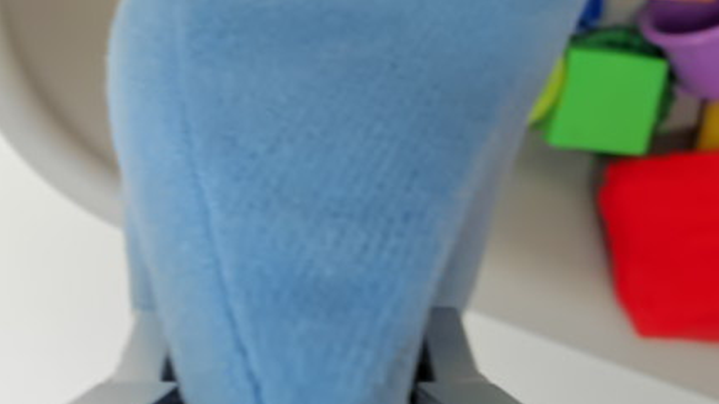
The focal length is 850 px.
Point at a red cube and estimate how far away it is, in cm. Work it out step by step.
Location: (703, 231)
Endpoints: (695, 153), (717, 340)
Size in pixels = √((717 − 695)² + (340 − 153)²) = 188 px
True size ≈ 8.0 cm
Distance = focal length × true size / size in pixels = 850 × 8.0 / 188 = 36.2 cm
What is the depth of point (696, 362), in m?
0.384
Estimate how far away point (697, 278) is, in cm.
36.1
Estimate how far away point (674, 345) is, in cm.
38.1
